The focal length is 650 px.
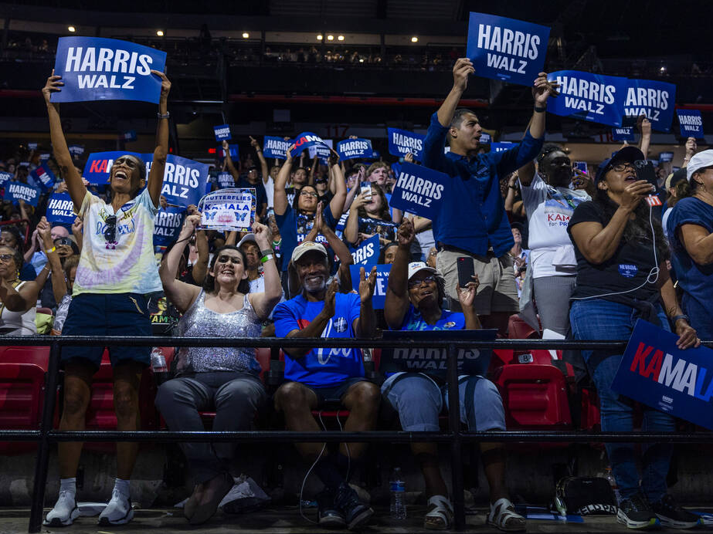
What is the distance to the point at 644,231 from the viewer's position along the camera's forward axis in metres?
3.43

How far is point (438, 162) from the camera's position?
450 centimetres

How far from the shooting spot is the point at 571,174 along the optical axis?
4842 mm

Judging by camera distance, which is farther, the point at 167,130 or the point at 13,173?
the point at 13,173

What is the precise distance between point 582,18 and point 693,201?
1963 cm

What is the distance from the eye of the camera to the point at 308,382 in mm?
3763

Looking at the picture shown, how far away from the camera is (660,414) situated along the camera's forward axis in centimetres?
313

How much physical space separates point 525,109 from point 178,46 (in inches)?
383

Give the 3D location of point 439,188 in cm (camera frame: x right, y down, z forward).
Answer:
(56, -53, 443)

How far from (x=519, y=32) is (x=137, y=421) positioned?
382cm

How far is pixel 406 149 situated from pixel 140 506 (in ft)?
20.0

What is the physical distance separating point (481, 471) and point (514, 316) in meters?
1.28

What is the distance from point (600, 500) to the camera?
3485 mm

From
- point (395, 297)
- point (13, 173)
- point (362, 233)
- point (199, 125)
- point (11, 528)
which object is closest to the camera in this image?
point (11, 528)

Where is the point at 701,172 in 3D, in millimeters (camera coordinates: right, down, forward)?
(2042, -561, 3881)

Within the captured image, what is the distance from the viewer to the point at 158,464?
3906 mm

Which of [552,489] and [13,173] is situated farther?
[13,173]

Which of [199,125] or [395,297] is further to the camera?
[199,125]

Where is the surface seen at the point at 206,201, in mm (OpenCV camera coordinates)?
(-1342, -584, 5829)

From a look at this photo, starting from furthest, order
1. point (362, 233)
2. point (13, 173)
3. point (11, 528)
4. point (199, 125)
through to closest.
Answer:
point (199, 125) > point (13, 173) > point (362, 233) > point (11, 528)

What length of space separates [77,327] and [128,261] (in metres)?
0.45

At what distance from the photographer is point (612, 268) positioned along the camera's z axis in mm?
3327

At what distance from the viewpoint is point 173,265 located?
441 centimetres
